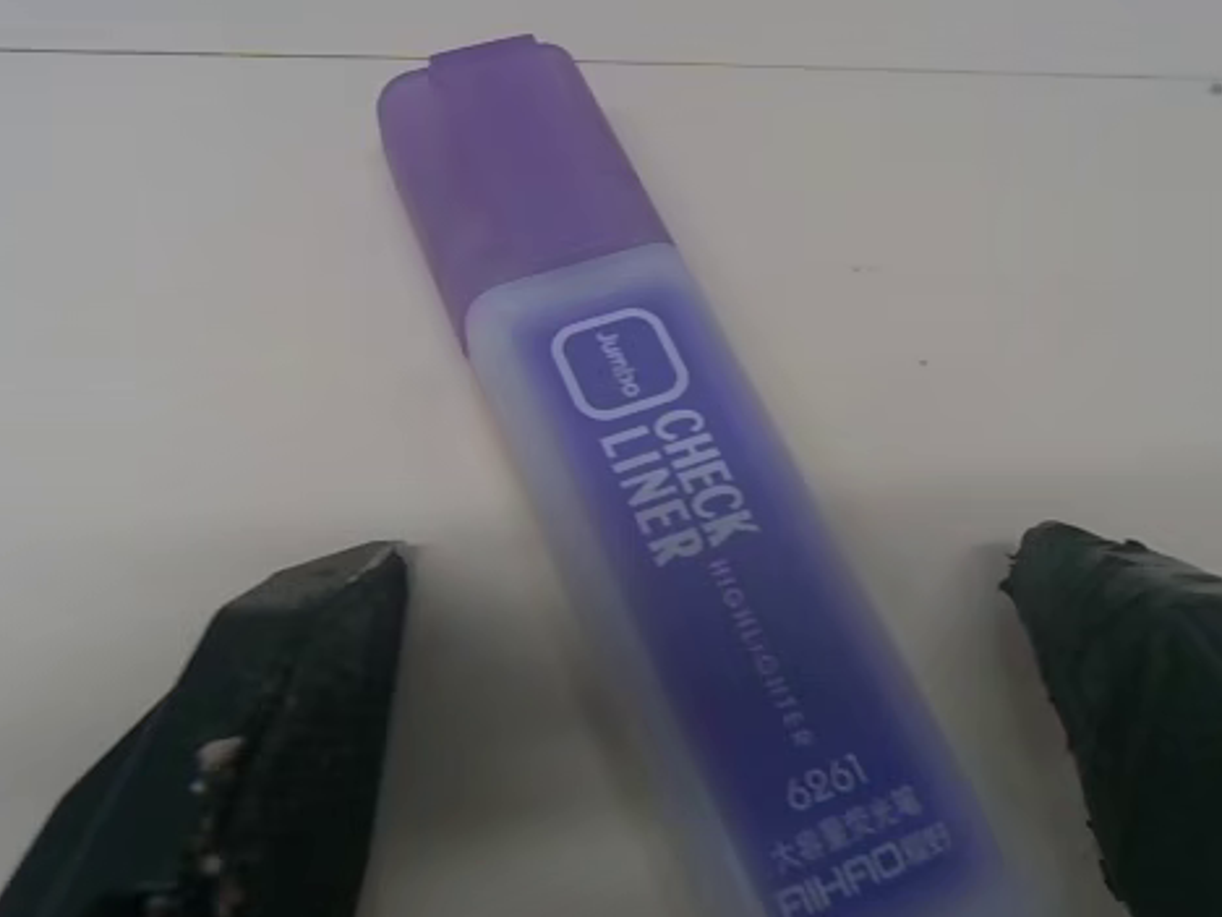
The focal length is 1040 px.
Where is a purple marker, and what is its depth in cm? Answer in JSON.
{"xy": [865, 907], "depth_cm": 8.4}
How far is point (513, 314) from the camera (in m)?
0.108
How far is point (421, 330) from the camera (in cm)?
12.2
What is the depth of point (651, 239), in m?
0.114
